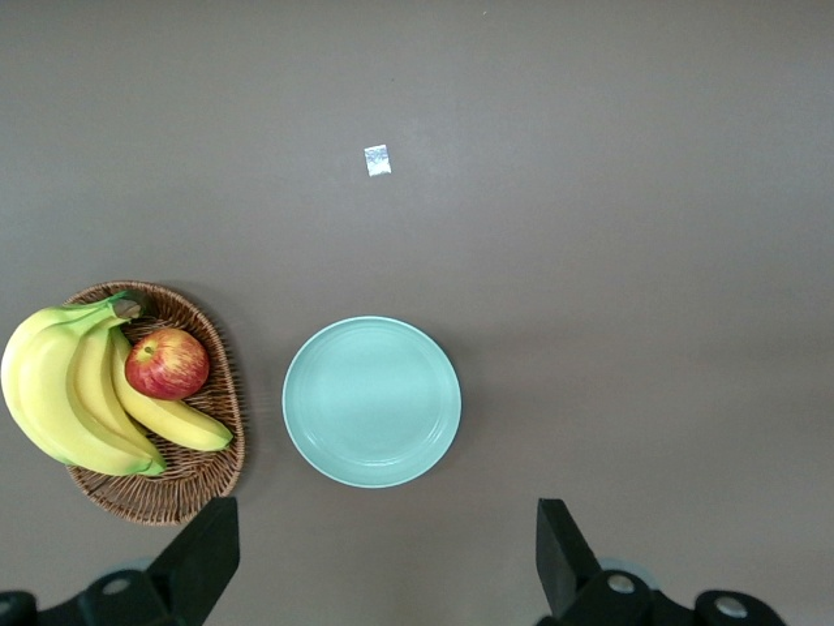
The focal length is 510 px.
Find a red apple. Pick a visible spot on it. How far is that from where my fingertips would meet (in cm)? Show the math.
Where the fingertips would meet: at (389, 509), depth: about 16.4 cm
Red apple: at (166, 368), depth: about 49.9 cm
Ahead = object depth - fingertip depth = 49.9 - 16.4 = 33.5 cm
Right of the fingertips: about -24.3 cm
Down from the fingertips: about -1.3 cm
Straight-line distance = sqrt(ahead^2 + right^2 + down^2) = sqrt(33.5^2 + (-24.3)^2 + (-1.3)^2) = 41.4 cm
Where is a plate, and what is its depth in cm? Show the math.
Location: (372, 390)
Edge pixels: (283, 401), (460, 401)
Apparent size = 460 - 283 = 177 px
Real size: about 19.7 cm
Depth = focal length * real size / apparent size = 510 * 19.7 / 177 = 56.8 cm
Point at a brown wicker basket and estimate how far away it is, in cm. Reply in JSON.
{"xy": [170, 498], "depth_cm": 58.6}
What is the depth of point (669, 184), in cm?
54.4
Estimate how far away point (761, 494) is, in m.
0.60
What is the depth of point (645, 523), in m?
0.61
